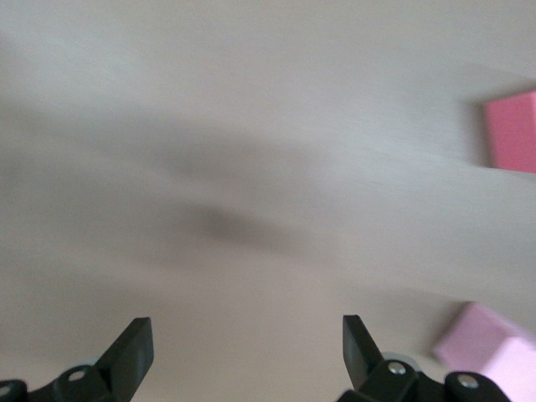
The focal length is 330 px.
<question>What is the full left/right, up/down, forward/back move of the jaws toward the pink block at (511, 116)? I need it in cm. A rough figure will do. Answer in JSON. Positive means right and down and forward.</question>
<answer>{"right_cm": 20, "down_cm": -12, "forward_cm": 10}</answer>
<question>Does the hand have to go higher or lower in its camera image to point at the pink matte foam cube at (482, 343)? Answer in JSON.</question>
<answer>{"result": "down"}</answer>
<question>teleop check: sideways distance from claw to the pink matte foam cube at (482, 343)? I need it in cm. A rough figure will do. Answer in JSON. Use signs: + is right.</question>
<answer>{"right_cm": 20}</answer>
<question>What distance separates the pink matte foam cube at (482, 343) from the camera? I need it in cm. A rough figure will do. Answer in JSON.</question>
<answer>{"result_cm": 28}</answer>
